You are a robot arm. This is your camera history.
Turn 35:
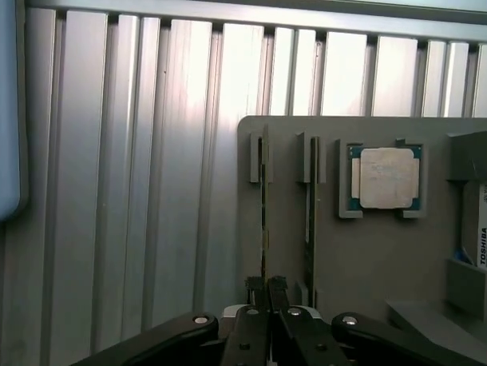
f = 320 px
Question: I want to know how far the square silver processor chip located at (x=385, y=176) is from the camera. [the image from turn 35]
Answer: 22.4 cm.

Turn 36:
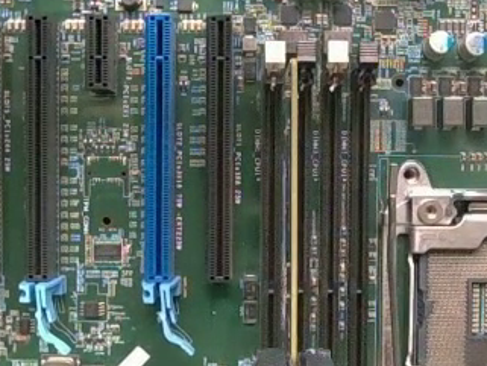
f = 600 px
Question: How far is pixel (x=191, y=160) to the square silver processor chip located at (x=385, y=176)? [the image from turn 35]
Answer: 14.4 cm.

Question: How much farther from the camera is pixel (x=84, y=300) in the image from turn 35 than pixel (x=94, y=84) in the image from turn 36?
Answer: 3.8 cm.

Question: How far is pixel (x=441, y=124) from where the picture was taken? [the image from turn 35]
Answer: 24.0 cm.

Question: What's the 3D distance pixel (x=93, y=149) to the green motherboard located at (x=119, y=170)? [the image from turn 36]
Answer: 1.2 cm.

